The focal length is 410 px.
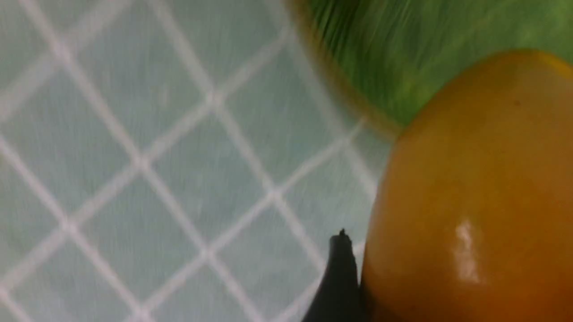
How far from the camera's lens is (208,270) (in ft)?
0.606

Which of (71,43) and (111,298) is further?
(111,298)

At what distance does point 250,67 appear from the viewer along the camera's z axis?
0.522ft

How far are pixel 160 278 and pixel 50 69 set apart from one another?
9.5cm

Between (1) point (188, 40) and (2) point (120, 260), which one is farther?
(2) point (120, 260)

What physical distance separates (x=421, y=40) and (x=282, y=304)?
0.443ft

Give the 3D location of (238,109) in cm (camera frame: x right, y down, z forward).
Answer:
(-2.3, -2.4, 16.5)

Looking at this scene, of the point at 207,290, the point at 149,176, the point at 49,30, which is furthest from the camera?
the point at 207,290

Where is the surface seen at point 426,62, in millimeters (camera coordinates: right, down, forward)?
(55, -45, 172)

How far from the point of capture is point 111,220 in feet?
0.557

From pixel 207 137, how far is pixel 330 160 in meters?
0.054

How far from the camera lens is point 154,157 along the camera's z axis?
0.540 ft

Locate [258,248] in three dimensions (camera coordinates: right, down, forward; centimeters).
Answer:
(-1.7, 3.7, 18.6)

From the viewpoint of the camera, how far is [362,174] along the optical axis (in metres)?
0.184

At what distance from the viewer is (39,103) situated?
0.150 metres

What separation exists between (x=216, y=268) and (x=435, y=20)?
0.141 meters

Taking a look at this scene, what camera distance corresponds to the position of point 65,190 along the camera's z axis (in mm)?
162

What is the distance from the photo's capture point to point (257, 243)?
18.5cm

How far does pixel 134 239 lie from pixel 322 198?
0.083m

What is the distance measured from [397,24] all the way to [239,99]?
70mm

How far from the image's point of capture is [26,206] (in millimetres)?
162

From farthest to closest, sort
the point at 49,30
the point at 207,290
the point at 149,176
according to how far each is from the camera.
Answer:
the point at 207,290 > the point at 149,176 > the point at 49,30
